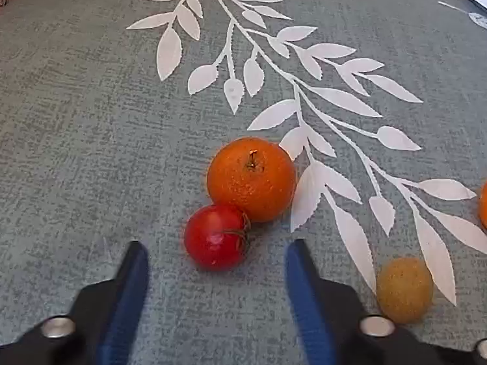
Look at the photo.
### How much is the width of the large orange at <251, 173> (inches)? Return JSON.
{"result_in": 1.5}

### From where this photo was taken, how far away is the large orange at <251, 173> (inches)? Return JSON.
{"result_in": 6.4}

